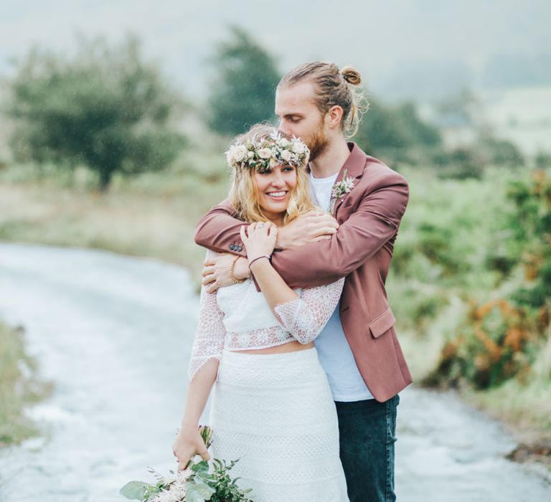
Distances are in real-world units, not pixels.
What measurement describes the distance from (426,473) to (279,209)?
10.2 ft

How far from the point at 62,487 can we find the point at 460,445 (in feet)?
9.90

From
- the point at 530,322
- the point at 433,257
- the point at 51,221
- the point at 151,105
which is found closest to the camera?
the point at 530,322

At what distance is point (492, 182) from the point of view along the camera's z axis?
9844mm

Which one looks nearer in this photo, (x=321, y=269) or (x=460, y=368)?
(x=321, y=269)

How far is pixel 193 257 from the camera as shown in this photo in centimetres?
1686

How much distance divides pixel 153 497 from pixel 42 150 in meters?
28.7

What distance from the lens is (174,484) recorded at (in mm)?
2633

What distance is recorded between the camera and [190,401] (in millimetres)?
2834

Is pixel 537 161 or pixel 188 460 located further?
pixel 537 161

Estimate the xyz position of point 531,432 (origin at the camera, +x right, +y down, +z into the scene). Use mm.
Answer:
(2026, 1437, 5766)

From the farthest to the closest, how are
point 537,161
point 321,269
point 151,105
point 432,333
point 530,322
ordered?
point 151,105
point 537,161
point 432,333
point 530,322
point 321,269

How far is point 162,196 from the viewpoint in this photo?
26953 mm

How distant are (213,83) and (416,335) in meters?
30.2

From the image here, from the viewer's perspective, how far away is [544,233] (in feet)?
23.5

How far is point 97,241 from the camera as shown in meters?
20.8

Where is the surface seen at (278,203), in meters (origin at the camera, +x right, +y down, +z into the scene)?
(0.01, -0.19, 2.86)

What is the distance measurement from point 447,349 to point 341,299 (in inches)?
190

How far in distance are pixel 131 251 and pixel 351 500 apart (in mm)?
16537

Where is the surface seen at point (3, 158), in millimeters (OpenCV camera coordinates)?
(-12111, -4133, 32469)

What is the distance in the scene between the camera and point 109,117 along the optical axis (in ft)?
94.6

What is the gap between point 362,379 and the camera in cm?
289

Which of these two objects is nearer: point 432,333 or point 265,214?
point 265,214
